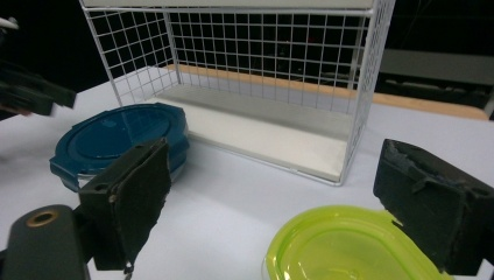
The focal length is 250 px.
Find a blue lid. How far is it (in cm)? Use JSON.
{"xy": [100, 138], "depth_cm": 30.0}
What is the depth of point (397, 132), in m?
0.388
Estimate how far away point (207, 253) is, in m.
0.239
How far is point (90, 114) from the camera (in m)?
0.504
